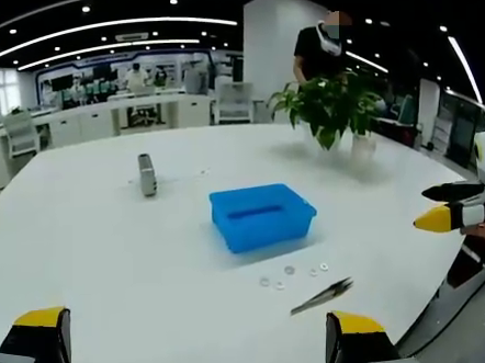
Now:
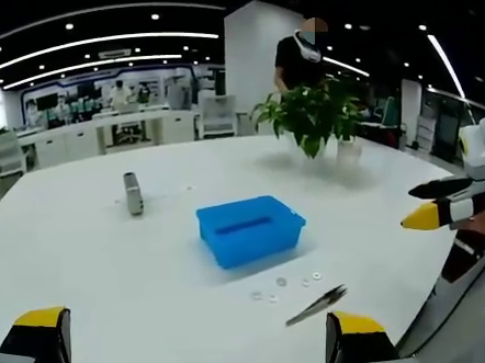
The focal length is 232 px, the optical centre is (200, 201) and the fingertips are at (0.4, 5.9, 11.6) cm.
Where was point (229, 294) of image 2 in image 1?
[238, 280]
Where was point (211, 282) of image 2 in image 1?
[220, 266]
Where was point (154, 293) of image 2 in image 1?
[163, 274]
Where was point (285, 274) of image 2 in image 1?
[294, 263]
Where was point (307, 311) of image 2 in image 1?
[313, 301]
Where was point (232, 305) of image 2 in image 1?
[239, 290]
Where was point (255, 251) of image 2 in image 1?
[265, 238]
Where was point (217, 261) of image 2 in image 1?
[228, 245]
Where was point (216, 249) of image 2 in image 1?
[227, 234]
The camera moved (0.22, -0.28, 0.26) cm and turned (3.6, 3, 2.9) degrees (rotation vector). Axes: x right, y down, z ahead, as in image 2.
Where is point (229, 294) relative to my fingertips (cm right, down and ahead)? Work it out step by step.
Match in image 1: (238, 280)
Lens distortion: small
Corrected for the turn = (238, 280) rotated by (-3.6, -3, -2.9) degrees = (231, 294)
Disparity in x = 231 - 229 = 2 px, too small to triangulate
Depth by eye: about 31.3 cm
Right of the camera: about 4.2 cm
Down from the camera: about 13.4 cm
Offset = (right, down, depth) - fingertips = (4.2, 13.4, 31.3) - (0.4, 5.9, 11.6) = (3.8, 7.5, 19.7) cm
Between the fingers? no
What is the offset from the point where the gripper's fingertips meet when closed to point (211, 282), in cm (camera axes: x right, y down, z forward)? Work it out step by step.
Match in image 1: (220, 266)
Lens distortion: small
Corrected for the turn = (220, 266) rotated by (-3.6, -3, -2.9) degrees = (212, 281)
Disparity in x = 212 - 211 = 1 px, too small to triangulate
Depth by eye: about 33.5 cm
Right of the camera: about 1.6 cm
Down from the camera: about 12.3 cm
Offset = (right, down, depth) - fingertips = (1.6, 12.3, 33.5) - (0.4, 5.9, 11.6) = (1.2, 6.4, 21.9) cm
Between the fingers? no
